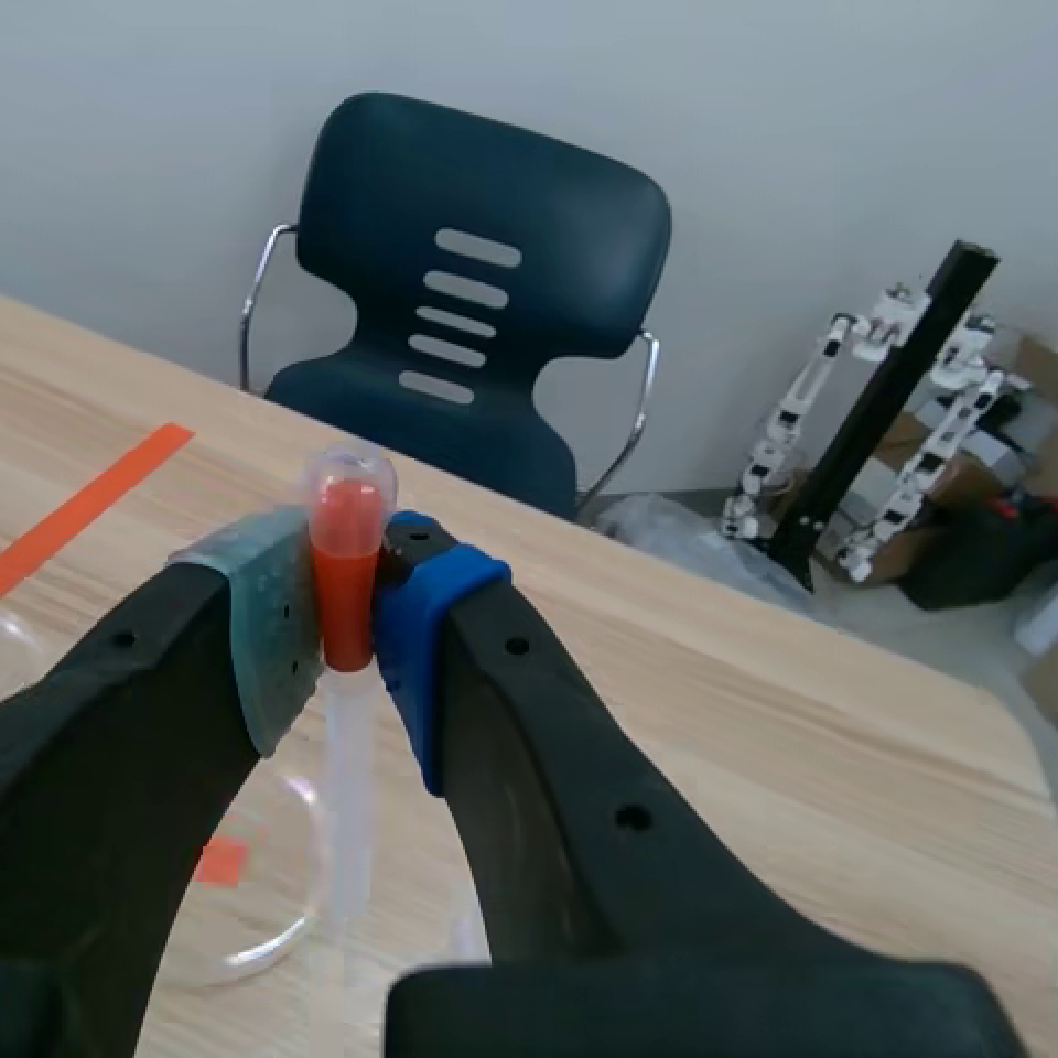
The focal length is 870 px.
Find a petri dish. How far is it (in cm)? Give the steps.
Pixel: (254, 893)
Endpoints: (214, 984), (309, 780)
Span in pixels = sqrt((309 - 214)^2 + (984 - 780)^2) = 225 px
True span: about 8.6 cm
Distance = focal length * true span / span in pixels = 870 * 8.6 / 225 = 33.3 cm
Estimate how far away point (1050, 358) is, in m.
1.718
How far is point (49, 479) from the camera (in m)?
0.461
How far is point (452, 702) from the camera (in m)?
0.094
